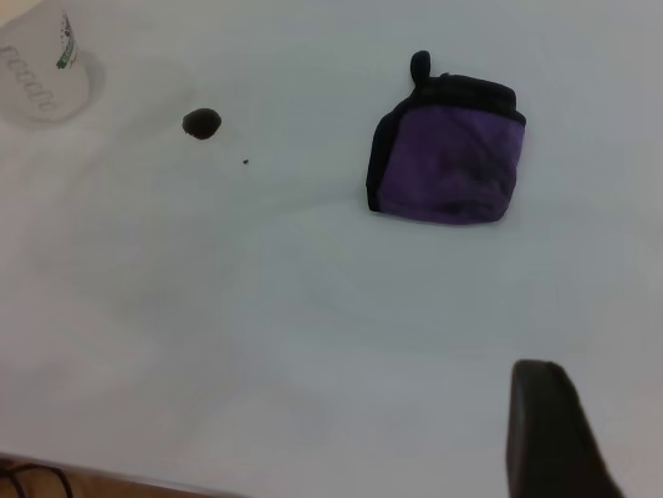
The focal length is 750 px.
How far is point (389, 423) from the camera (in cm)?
47.2
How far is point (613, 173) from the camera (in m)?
0.565
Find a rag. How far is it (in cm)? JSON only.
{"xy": [450, 153], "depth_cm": 56.2}
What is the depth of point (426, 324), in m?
0.507
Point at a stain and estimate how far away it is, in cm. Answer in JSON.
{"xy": [200, 123], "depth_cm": 61.3}
